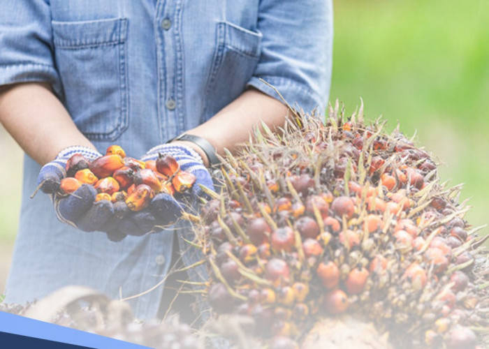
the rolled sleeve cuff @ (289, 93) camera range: 5.0 ft
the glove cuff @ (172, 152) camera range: 4.3 ft
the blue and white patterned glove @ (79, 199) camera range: 3.8 ft
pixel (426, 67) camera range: 4.5 ft
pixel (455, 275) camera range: 3.3 ft
